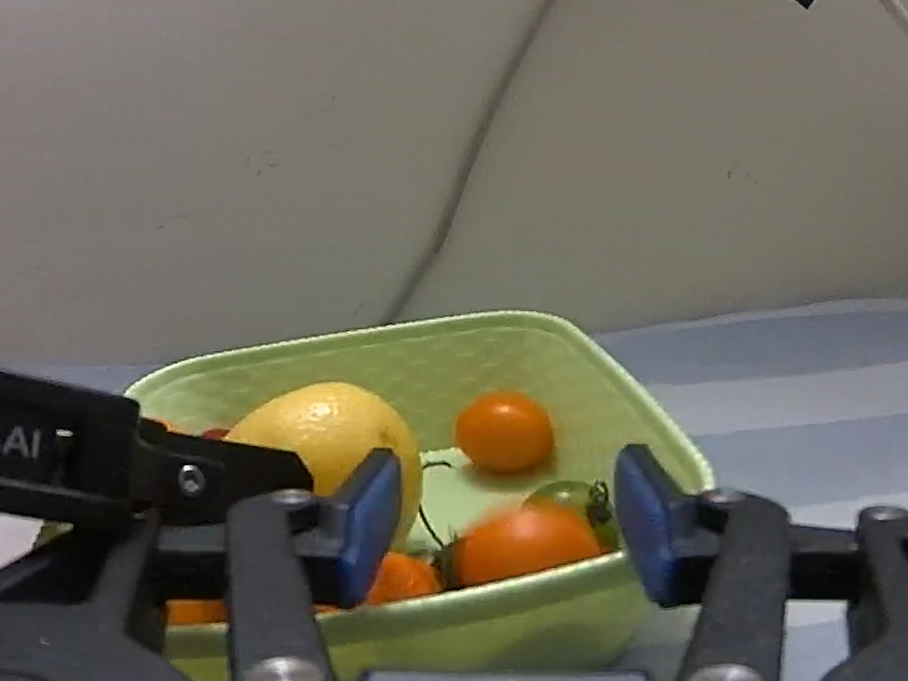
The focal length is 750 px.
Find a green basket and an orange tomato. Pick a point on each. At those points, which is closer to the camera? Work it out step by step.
Green basket: pixel (563, 619), depth: about 14.7 cm
Orange tomato: pixel (508, 433), depth: about 26.1 cm
Depths: 14.7 < 26.1
Closer to the camera: green basket
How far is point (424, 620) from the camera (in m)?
0.13
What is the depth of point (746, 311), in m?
0.43
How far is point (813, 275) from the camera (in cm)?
42.2
